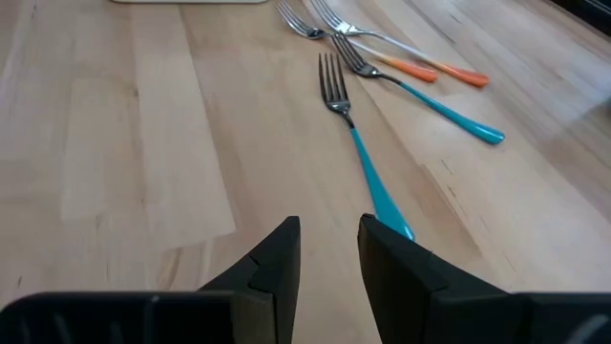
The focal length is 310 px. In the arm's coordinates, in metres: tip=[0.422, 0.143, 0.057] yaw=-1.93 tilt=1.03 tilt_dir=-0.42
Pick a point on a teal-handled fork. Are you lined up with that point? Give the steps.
Teal-handled fork: pixel (491, 135)
Spot straight below the gripper: (310, 291)
Error right in the picture ~ 0.150 m
Error up in the picture ~ 0.129 m
Picture right, in the arm's axes = (cos(yaw), sin(yaw)) = (cos(-1.93), sin(-1.93)) = (-0.352, -0.936)
Picture up, in the arm's axes = (-sin(yaw), cos(yaw)) = (0.936, -0.352)
Move = error right * picture right + error up * picture up = 0.150 * (-0.352, -0.936) + 0.129 * (0.936, -0.352) = (0.068, -0.186) m
Goal = tip + move = (0.422, 0.143) + (0.068, -0.186) = (0.490, -0.043) m
Distance to move = sqrt(0.068**2 + (-0.186)**2) = 0.198 m
Lined up (within 0.02 m)? 0.198 >= 0.02, so no
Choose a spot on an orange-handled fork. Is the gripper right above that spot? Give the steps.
Orange-handled fork: pixel (474, 77)
Spot straight below the gripper: (310, 291)
Error right in the picture ~ 0.164 m
Error up in the picture ~ 0.209 m
Picture right, in the arm's axes = (cos(yaw), sin(yaw)) = (cos(-1.93), sin(-1.93)) = (-0.352, -0.936)
Picture up, in the arm's axes = (-sin(yaw), cos(yaw)) = (0.936, -0.352)
Move = error right * picture right + error up * picture up = 0.164 * (-0.352, -0.936) + 0.209 * (0.936, -0.352) = (0.138, -0.227) m
Goal = tip + move = (0.422, 0.143) + (0.138, -0.227) = (0.560, -0.084) m
Distance to move = sqrt(0.138**2 + (-0.227)**2) = 0.266 m
Lined up (within 0.02 m)? 0.266 >= 0.02, so no
